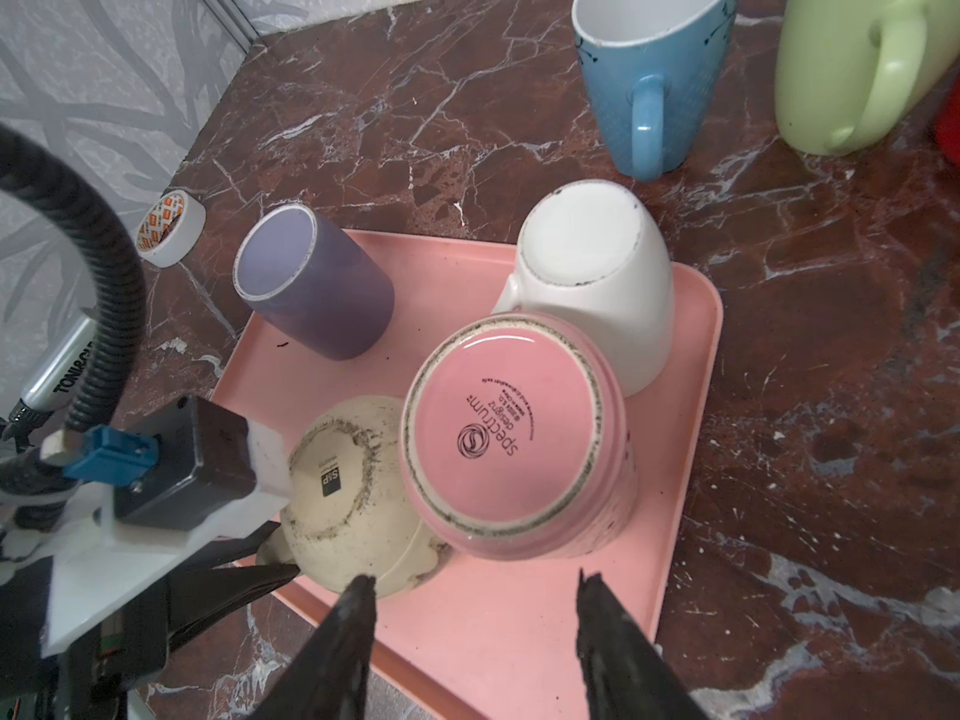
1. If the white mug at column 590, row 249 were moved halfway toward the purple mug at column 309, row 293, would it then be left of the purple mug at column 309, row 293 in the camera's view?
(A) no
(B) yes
(A)
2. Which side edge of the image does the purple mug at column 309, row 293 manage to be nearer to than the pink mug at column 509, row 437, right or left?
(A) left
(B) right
(A)
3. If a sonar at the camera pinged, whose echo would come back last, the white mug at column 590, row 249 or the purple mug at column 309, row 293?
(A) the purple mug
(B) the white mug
(A)
